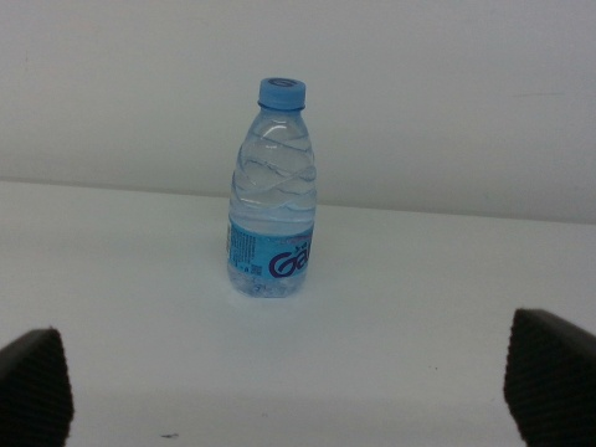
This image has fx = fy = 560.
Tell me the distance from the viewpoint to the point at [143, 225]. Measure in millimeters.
around 532 mm
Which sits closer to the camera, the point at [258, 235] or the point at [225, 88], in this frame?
the point at [258, 235]
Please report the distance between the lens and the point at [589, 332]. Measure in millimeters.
around 469 mm
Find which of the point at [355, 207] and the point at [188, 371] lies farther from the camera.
the point at [355, 207]
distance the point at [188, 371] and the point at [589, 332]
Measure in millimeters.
around 323 mm
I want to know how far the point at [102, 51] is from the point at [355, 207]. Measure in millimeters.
around 316 mm
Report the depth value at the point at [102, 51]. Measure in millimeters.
around 564 mm
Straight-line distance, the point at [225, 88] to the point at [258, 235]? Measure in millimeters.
around 256 mm
